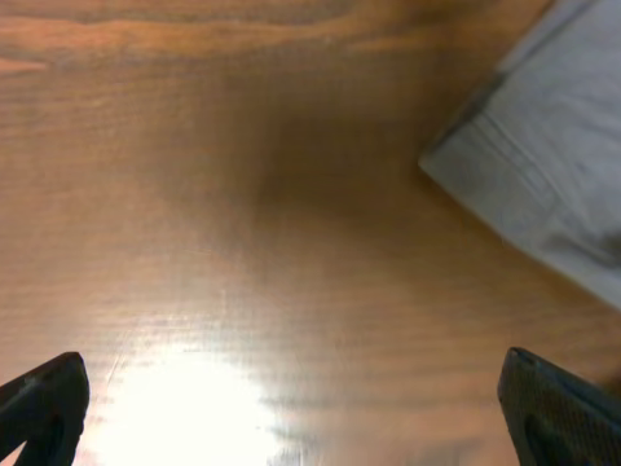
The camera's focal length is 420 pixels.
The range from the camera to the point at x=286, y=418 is 189 mm.
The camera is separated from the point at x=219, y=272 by 188 mm.
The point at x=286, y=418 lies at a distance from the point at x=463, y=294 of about 98 mm.
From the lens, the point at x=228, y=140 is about 189 mm away.
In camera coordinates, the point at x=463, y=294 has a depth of 194 mm.
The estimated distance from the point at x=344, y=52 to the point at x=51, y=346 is 189 mm.
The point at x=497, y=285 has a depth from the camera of 195 mm.
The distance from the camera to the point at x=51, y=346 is 183 mm.
